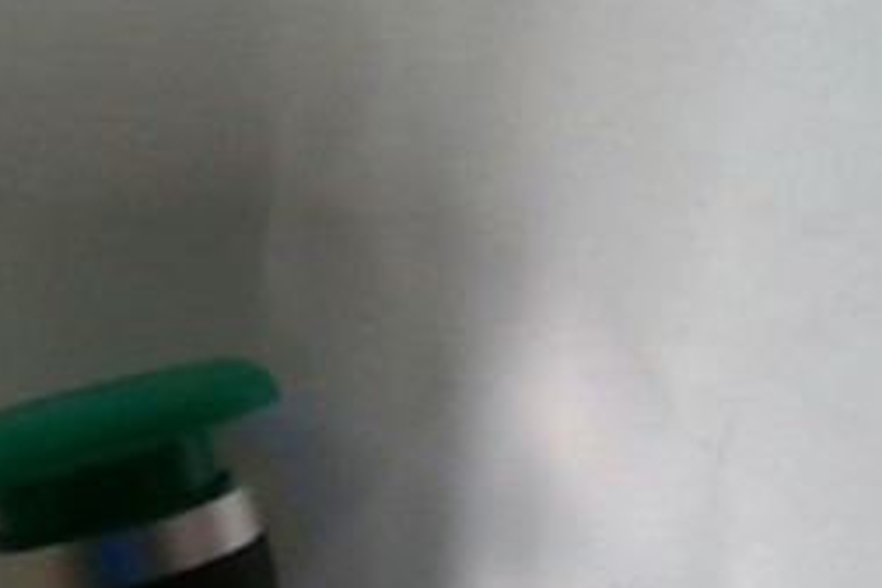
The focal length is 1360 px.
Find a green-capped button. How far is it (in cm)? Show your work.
Location: (103, 456)
Opposite edges: (76, 388), (110, 531)
Size in the image = sqrt((110 - 76)^2 + (531 - 388)^2) = 147 px
Physical size ≈ 1.5 cm
Depth = focal length * physical size / size in the image = 1360 * 1.5 / 147 = 13.9 cm
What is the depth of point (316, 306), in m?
0.169
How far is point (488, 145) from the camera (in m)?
0.168
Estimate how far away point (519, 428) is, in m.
0.170
